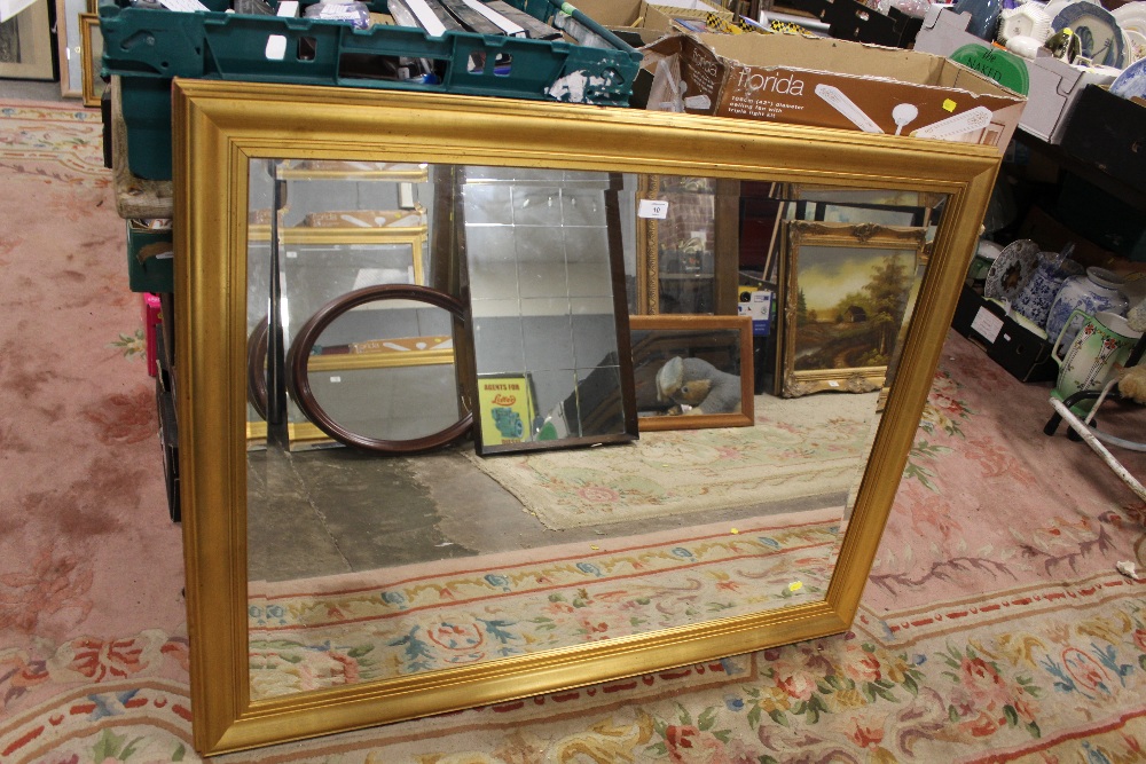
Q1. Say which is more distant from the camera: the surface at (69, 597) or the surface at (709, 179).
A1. surface at (69, 597)

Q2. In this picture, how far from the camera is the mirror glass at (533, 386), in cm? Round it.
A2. 191

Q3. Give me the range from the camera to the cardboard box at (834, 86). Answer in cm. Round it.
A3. 178

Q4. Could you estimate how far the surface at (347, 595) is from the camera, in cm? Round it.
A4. 192

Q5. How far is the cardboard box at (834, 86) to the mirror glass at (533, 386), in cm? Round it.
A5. 62

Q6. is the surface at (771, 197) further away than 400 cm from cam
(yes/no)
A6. no

